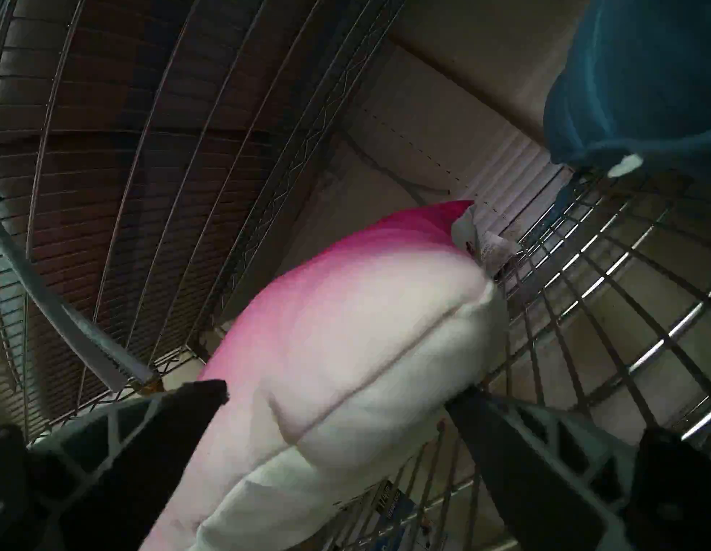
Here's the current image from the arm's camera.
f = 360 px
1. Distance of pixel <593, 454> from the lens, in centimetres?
Pixel <593, 454> sits about 6.6 centimetres away.
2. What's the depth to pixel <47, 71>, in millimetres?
Somewhere near 194 millimetres.
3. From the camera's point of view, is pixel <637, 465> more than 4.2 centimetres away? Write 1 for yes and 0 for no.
1
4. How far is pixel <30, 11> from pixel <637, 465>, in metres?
Best guess: 0.335 metres.
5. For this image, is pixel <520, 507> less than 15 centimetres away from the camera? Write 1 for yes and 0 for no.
1
